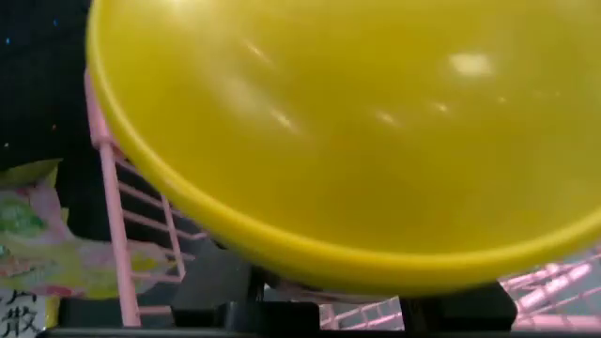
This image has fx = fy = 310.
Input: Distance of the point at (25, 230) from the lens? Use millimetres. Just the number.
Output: 235
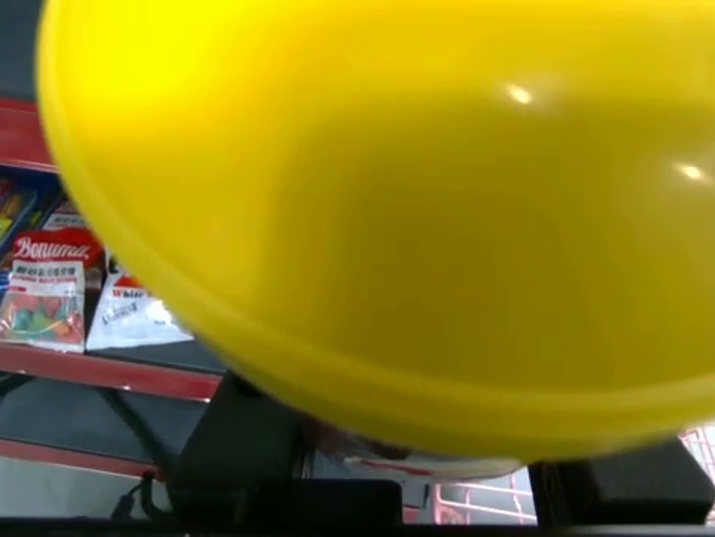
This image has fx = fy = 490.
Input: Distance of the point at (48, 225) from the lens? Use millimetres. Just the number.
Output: 726
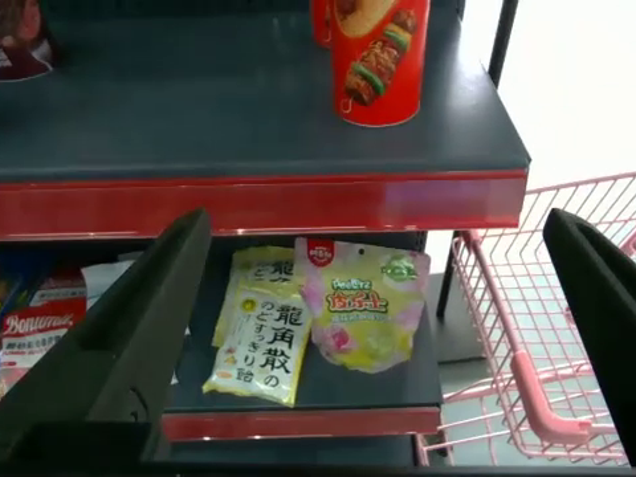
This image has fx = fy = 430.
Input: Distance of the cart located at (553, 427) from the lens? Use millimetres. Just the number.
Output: 364
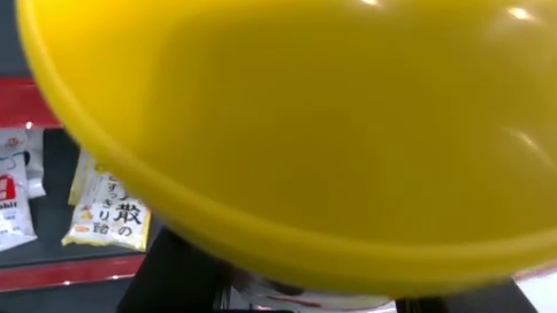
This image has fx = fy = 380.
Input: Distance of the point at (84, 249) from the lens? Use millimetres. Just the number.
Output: 616
